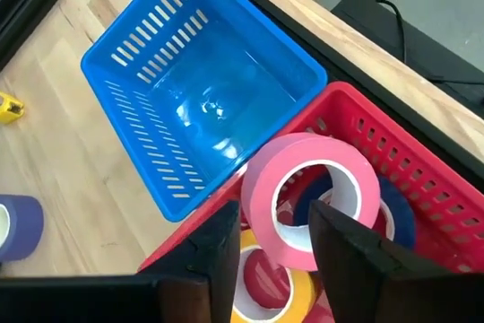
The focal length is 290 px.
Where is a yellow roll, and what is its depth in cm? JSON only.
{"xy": [302, 296], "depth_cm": 15.4}
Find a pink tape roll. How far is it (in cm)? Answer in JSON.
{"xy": [298, 151], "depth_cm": 12.1}
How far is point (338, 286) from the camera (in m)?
0.079
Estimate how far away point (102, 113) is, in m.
0.279
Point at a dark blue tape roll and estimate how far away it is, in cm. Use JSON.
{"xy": [9, 225], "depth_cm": 26.1}
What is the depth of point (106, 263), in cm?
24.2
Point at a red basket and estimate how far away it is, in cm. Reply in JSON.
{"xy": [471, 238], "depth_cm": 12.9}
